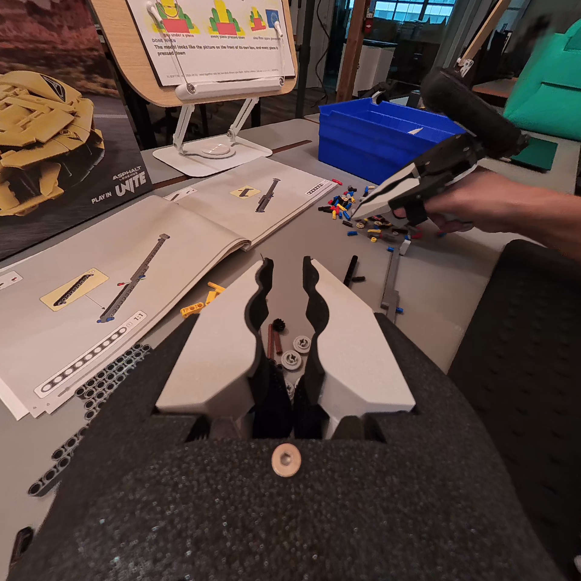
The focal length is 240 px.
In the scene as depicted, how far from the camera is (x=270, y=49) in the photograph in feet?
1.462

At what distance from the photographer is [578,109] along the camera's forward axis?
870mm

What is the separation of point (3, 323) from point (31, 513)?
174 mm

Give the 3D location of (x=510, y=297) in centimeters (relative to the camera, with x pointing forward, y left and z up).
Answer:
(28.2, -25.4, -0.9)

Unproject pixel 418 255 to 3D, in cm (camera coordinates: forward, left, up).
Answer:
(35.3, -18.5, 5.1)

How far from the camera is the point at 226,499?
1.74 inches

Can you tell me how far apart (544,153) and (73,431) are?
120.3 cm

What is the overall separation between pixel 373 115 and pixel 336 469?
76.7cm

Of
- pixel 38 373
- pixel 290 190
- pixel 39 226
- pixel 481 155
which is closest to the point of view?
pixel 38 373

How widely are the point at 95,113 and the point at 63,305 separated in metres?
0.247

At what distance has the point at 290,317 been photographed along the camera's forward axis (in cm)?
26.3

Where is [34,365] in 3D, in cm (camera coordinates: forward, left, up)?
(20.6, 21.6, -6.4)

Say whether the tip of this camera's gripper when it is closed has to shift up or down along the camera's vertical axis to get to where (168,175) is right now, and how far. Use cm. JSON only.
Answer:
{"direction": "up", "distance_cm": 20.3}

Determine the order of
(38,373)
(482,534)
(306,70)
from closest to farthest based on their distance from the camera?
(482,534), (38,373), (306,70)

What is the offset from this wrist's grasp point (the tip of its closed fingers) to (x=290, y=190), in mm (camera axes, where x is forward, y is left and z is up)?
(299, -1, 171)

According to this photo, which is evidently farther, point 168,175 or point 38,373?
point 168,175

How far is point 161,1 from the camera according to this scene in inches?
12.78

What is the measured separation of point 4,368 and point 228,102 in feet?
14.105

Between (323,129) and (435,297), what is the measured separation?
1.399 ft

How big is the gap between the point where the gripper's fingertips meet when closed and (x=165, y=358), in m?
0.093

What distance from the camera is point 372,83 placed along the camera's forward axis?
4.344 meters

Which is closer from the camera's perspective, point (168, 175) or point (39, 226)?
point (39, 226)

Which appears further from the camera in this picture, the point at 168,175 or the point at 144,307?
the point at 168,175

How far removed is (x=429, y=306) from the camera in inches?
11.36

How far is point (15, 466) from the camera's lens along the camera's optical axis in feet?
0.531

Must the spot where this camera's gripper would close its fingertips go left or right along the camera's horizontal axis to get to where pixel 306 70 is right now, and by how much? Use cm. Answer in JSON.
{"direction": "right", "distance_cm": 4.9}

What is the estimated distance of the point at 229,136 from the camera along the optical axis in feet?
1.898
